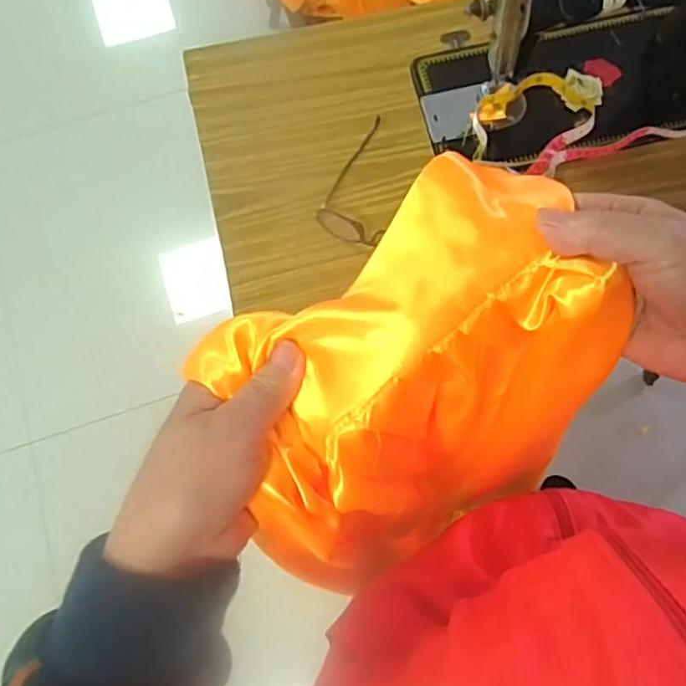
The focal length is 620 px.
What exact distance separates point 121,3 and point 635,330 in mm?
1889

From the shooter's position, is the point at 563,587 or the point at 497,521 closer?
the point at 563,587

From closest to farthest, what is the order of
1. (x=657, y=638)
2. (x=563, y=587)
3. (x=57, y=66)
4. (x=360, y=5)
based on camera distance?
(x=657, y=638)
(x=563, y=587)
(x=360, y=5)
(x=57, y=66)

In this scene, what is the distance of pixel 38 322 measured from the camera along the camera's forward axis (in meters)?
1.470

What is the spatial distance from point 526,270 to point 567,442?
1.179 meters

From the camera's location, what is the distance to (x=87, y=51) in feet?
5.844

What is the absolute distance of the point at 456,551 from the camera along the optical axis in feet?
1.397

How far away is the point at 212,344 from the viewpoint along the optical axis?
0.304m

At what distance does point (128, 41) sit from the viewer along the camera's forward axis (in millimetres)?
1795

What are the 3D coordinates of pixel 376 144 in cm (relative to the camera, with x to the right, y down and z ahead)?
(4.2, -22.1, 70.5)

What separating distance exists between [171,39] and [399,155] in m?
1.381

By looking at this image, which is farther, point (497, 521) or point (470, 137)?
point (470, 137)

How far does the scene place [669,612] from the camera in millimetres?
191

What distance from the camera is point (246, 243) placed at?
0.676 metres

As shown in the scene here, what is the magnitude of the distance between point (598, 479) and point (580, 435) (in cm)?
11.1

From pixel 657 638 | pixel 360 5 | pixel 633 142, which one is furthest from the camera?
pixel 360 5

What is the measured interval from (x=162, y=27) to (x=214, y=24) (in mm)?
156

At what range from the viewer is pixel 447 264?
0.278 metres

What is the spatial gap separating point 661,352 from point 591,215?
0.076 meters

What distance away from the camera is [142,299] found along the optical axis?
145.5cm

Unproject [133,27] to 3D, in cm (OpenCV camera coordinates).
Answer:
(-54.7, -84.4, 179.4)

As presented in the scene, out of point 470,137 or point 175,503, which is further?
point 470,137

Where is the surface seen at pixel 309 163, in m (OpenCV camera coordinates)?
(-0.033, -0.196, 0.701)
